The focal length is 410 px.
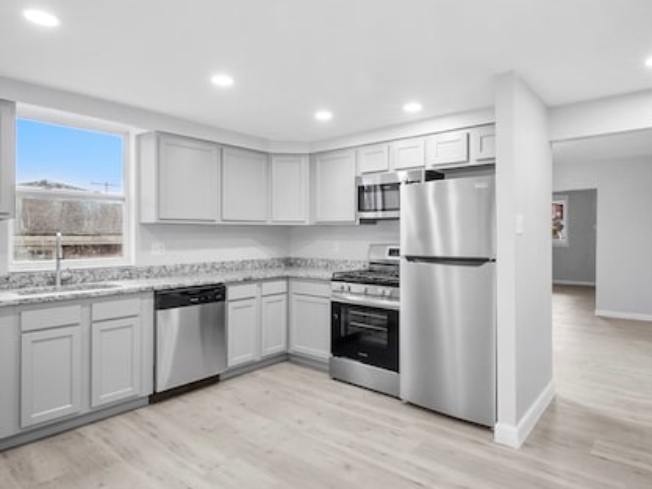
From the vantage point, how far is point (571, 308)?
24.1ft

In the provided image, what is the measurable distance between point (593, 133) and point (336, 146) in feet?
8.00

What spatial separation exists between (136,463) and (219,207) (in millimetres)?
2455

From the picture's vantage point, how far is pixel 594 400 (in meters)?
3.38

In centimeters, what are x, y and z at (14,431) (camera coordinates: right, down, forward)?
(-199, 120, 282)

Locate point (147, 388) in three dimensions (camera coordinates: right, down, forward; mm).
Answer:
(-1430, 1163, 3486)

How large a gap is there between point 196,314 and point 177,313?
0.17m

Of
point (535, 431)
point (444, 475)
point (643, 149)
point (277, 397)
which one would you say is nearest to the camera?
point (444, 475)

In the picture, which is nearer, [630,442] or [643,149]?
[630,442]

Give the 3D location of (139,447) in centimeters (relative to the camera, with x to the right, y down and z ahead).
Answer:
(-121, 133, 283)

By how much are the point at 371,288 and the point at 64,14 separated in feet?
9.28

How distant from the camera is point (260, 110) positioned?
12.1 feet

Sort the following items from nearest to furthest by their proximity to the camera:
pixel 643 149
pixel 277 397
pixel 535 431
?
pixel 535 431 < pixel 277 397 < pixel 643 149

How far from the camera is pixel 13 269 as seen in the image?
3342 millimetres

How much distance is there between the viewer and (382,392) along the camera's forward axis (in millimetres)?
3653

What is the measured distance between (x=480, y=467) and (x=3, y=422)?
2978mm

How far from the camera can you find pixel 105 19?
7.07ft

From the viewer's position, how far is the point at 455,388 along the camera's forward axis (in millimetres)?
3063

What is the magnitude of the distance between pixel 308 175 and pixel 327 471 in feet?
10.4

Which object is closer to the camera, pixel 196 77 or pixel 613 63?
pixel 613 63

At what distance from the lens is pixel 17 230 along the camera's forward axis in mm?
3419

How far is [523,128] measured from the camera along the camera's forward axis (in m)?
2.80
